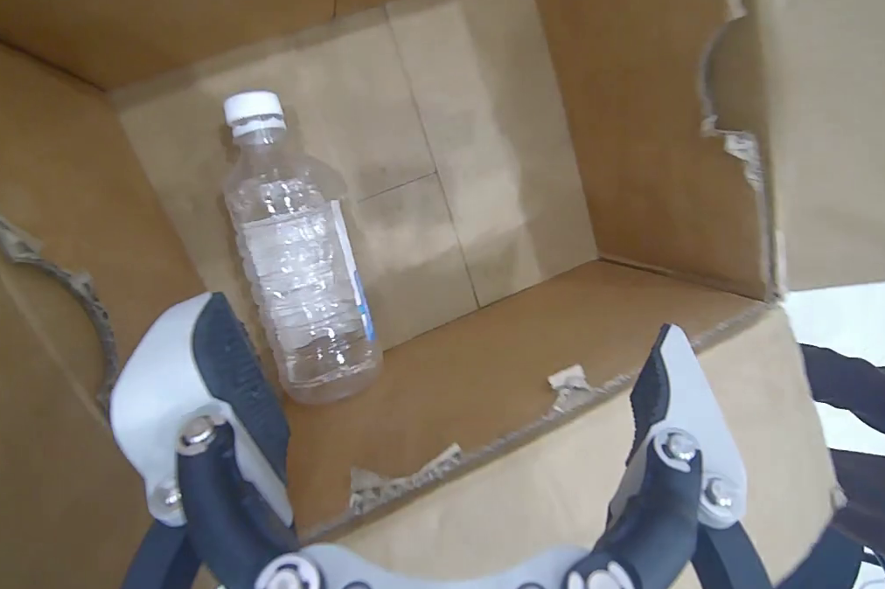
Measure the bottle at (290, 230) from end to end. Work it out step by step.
Actual span: about 18.6 cm
Edge pixels: (253, 91), (335, 399)
Apparent span = sqrt((335 - 253)^2 + (399 - 91)^2) = 319 px
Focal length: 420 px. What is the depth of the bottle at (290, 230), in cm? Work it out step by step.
Depth = focal length * actual span / apparent span = 420 * 18.6 / 319 = 24.5 cm
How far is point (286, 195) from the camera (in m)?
0.237
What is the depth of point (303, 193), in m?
0.242
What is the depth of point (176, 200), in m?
0.263
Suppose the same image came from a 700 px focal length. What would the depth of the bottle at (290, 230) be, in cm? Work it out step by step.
Depth = focal length * actual span / apparent span = 700 * 18.6 / 319 = 40.8 cm
